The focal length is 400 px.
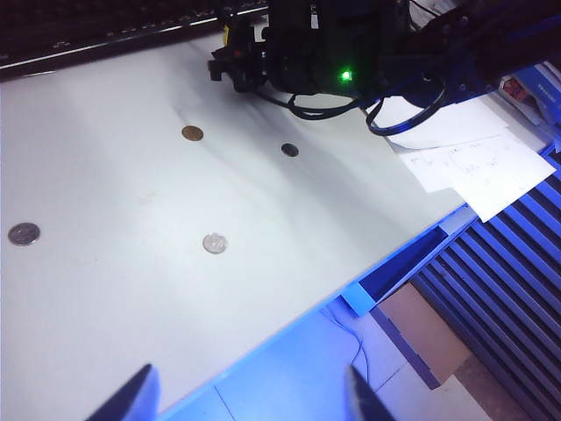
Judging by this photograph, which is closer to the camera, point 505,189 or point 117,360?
point 117,360

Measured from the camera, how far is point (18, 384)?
0.224 meters

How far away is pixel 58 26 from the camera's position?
369mm

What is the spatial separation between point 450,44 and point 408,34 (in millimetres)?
39

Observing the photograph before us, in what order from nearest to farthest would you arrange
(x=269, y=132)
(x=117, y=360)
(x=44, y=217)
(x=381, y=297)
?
(x=117, y=360), (x=44, y=217), (x=269, y=132), (x=381, y=297)

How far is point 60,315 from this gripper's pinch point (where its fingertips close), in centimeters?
21.0

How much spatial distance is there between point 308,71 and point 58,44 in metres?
0.235

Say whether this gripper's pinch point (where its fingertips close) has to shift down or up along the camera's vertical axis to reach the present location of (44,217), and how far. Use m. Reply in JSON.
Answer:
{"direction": "up", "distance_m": 0.034}

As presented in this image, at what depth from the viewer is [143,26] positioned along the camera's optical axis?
0.427 meters

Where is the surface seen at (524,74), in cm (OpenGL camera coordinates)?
(34.8, 20.2, -58.8)

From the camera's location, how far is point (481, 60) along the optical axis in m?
0.275

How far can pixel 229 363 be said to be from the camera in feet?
0.872

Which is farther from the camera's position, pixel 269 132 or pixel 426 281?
pixel 426 281

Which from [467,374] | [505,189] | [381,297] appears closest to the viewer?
[505,189]

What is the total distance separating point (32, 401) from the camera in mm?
222

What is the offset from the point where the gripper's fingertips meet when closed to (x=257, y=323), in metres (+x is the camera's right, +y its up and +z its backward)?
(-0.013, -0.043, -0.194)

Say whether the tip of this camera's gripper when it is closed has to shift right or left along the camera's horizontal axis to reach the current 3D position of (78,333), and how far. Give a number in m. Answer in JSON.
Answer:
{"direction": "left", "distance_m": 0.122}

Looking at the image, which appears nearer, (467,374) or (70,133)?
(70,133)

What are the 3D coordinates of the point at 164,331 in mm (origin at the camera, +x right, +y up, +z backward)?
(-82, -80, -266)

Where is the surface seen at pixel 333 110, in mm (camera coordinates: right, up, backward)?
(45, 100, -396)

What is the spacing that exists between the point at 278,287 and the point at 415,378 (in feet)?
3.479

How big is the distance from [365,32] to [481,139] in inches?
12.53

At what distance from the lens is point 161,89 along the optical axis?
1.357 ft

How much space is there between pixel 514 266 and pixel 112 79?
3.461 feet

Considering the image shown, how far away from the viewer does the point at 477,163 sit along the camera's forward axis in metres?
0.507

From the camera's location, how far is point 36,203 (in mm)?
295

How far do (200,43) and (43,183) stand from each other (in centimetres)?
26.7
